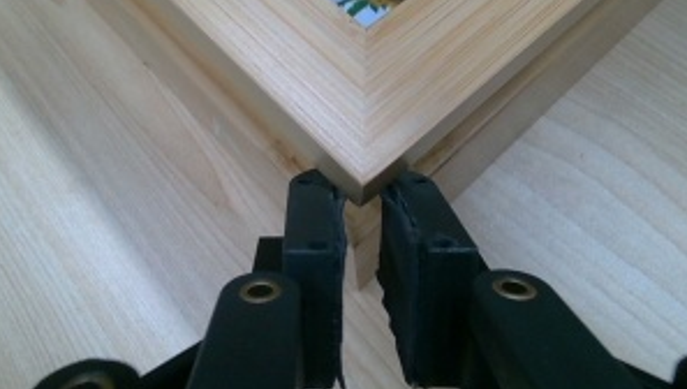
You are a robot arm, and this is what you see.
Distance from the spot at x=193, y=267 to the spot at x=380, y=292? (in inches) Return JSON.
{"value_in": 2.9}
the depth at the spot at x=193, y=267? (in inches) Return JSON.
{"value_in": 7.7}
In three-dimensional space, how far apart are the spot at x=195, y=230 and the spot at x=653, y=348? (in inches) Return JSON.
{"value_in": 6.8}
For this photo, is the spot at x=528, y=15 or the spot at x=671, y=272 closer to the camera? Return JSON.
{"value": "spot at x=528, y=15"}
